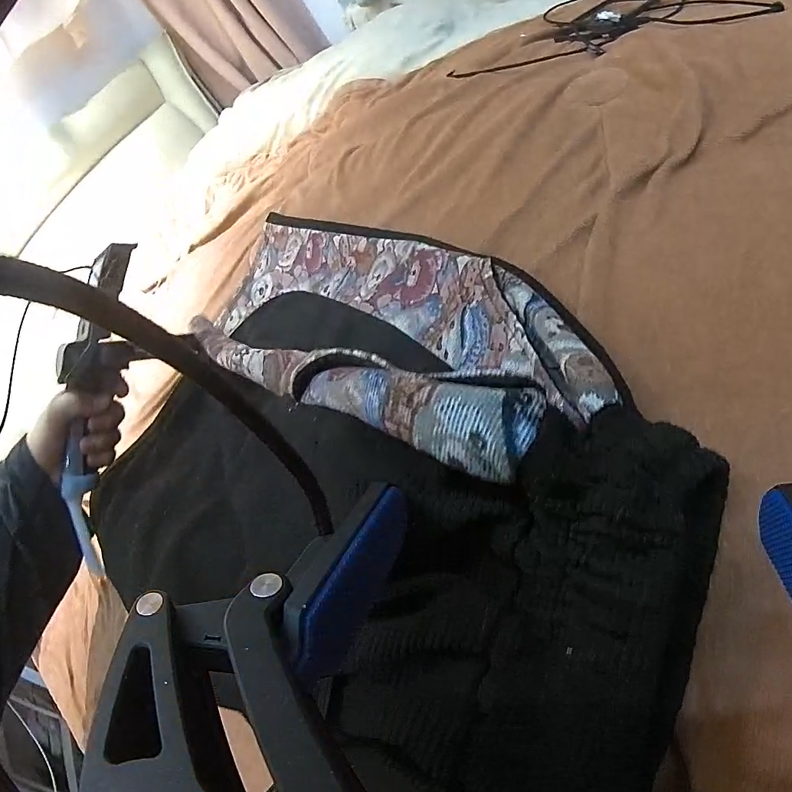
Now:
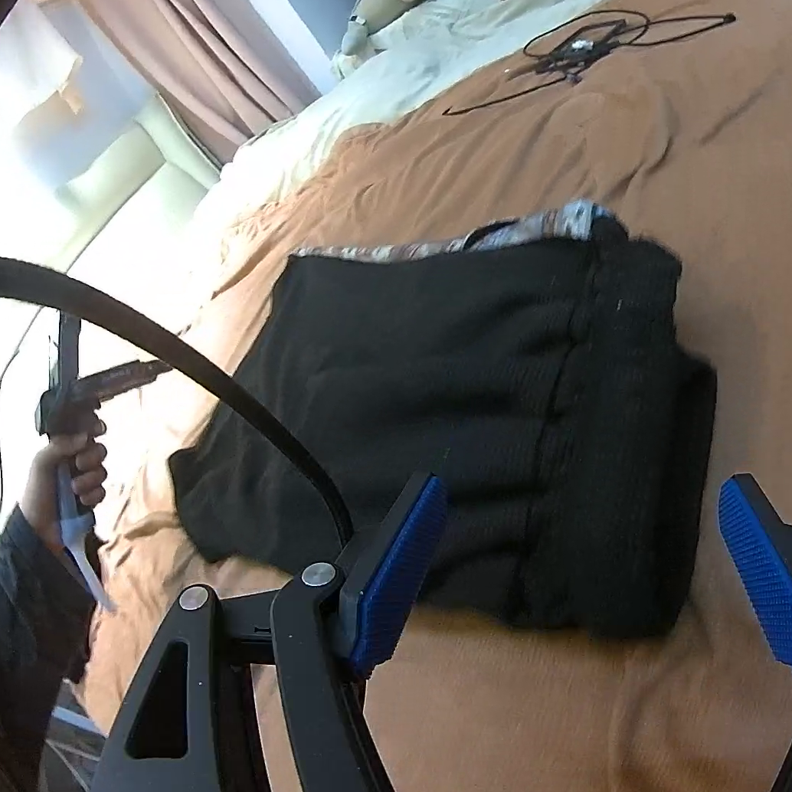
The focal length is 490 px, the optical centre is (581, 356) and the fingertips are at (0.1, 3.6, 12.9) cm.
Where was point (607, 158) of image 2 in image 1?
[626, 144]
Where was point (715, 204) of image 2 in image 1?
[752, 218]
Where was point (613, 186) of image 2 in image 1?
[630, 179]
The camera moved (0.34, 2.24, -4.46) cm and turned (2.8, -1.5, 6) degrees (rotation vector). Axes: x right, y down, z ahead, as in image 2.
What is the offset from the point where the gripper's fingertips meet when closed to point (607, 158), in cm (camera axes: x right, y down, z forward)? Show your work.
Same point in image 1: (626, 144)
Lens distortion: small
With the camera's turn undone = (626, 144) rotated by (-2.8, 1.5, -6) degrees = (617, 167)
Shift in x = 617 - 607 = 10 px
Pixels from centre = 617 - 581 = 36 px
Depth = (focal length × move right - pixels from centre × move ahead) / shift = (490 × 0.34 - 36 × (-4.46)) / 10 = (166.6 - (-160.56)) / 10 = 327.16 / 10 = 32.7 cm
Right of the camera ≈ 1.9 cm
Down from the camera ≈ -14.1 cm
From the fingertips = (right, down, depth) - fingertips = (1.9, -14.1, 32.7) - (0.1, 3.6, 12.9) = (1.8, -17.7, 19.8) cm
Would the fingertips close on that exact spot? no
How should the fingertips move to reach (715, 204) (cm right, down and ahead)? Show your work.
Same point in image 1: (752, 218)
Lens distortion: large, but it mostly cancels out here
With the camera's turn undone = (752, 218) rotated by (-2.8, 1.5, -6) degrees = (750, 225)
Shift in x = 750 - 715 = 35 px
Pixels from centre = 750 - 581 = 169 px
Depth = (focal length × move right - pixels from centre × move ahead) / shift = (490 × 0.34 - 169 × (-4.46)) / 35 = (166.6 - (-753.74)) / 35 = 920.34 / 35 = 26.3 cm
Right of the camera ≈ 7.6 cm
Down from the camera ≈ -8.7 cm
From the fingertips = (right, down, depth) - fingertips = (7.6, -8.7, 26.3) - (0.1, 3.6, 12.9) = (7.5, -12.3, 13.4) cm
Would the fingertips close on that exact spot? no
